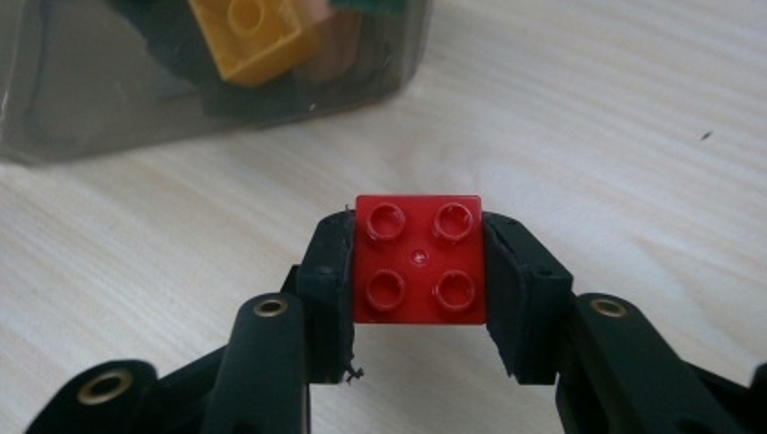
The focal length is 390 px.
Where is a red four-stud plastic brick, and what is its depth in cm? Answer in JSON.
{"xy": [418, 250], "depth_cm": 9.5}
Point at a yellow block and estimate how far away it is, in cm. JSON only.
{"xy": [263, 40], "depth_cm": 13.9}
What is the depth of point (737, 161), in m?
0.157
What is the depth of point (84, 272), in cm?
15.9
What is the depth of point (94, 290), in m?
0.156
